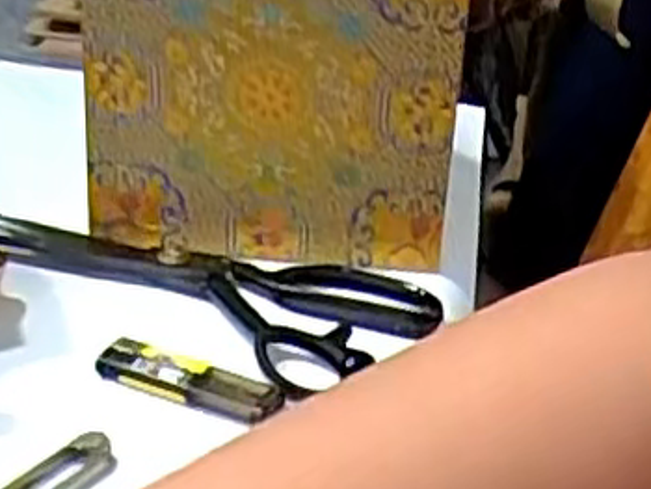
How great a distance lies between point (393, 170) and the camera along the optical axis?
0.586 m

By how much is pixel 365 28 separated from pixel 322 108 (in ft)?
0.157

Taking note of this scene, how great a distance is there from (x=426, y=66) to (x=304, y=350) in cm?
14.5

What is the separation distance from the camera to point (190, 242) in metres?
0.609

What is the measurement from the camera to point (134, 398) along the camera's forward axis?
519 mm

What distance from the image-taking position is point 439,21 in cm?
54.8

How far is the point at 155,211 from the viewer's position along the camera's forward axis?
60.5 centimetres

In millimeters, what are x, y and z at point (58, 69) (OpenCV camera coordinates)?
(-183, -120, 826)

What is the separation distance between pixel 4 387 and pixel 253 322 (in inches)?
4.48

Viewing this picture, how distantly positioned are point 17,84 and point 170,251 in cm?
29.7

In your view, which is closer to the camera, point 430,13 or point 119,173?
point 430,13

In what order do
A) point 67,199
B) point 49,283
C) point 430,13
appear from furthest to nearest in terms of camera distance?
point 67,199, point 49,283, point 430,13

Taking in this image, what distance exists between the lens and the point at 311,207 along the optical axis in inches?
23.70

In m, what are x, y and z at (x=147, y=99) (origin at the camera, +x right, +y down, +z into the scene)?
(-0.086, -0.070, 0.581)

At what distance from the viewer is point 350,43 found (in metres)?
0.556

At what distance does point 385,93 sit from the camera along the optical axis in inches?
22.07

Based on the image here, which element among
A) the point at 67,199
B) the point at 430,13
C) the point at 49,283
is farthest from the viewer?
the point at 67,199

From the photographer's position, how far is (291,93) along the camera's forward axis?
0.575m

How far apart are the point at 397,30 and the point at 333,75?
39 mm

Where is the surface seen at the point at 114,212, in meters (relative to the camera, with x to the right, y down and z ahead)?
(-0.106, -0.016, 0.610)

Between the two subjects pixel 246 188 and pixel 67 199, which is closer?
pixel 246 188

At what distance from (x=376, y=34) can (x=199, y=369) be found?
173mm
